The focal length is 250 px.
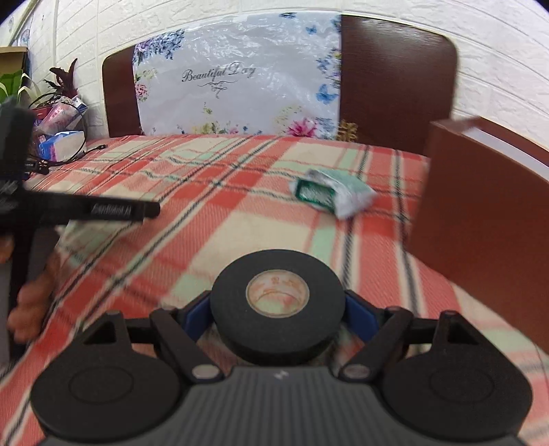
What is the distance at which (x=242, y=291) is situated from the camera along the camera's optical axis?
0.390ft

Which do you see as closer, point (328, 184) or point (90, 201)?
point (90, 201)

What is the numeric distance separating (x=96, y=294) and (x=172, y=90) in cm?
48.5

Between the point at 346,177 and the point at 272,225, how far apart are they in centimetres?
8.8

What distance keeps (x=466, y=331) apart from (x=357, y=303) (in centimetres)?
5.2

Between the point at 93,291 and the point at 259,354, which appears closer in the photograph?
the point at 259,354

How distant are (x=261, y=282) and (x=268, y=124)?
40.1 centimetres

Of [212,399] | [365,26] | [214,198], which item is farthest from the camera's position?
[365,26]

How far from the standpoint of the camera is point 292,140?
39.4cm

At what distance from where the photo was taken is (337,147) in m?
0.373

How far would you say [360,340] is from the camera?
0.127 metres

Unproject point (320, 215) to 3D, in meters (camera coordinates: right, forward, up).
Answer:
(0.036, 0.231, 0.018)

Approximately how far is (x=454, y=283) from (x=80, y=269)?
30.2 centimetres

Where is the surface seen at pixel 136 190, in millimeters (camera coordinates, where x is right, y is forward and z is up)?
(-177, 273, 55)

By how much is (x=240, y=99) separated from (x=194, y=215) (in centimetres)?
31.6

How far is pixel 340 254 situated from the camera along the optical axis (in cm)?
18.9

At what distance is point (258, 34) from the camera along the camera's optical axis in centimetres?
35.1

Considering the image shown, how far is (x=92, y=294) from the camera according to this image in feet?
0.483

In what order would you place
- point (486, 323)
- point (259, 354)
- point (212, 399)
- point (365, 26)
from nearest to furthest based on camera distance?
point (212, 399) → point (259, 354) → point (486, 323) → point (365, 26)

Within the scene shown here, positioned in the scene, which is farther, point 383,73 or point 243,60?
point 243,60

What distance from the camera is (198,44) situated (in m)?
0.382

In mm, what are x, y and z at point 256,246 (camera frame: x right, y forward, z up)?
(-19, 197, -8)

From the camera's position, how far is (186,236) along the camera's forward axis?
203mm
